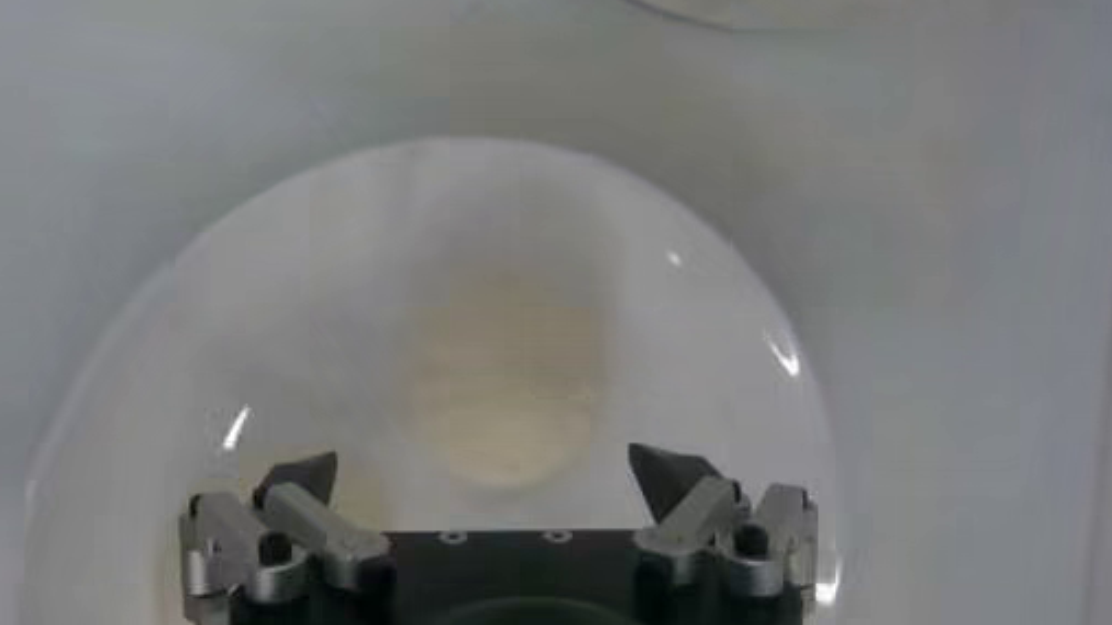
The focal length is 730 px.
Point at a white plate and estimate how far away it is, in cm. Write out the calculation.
Pixel: (461, 314)
Opposite edges: (61, 414), (822, 411)
Apparent size = √((822 - 61)² + (414 - 411)²) = 761 px
Physical size ≈ 28.4 cm
Depth = focal length × physical size / apparent size = 730 × 28.4 / 761 = 27.2 cm
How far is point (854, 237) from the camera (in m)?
0.34
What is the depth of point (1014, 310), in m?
0.36
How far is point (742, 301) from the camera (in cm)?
28.8
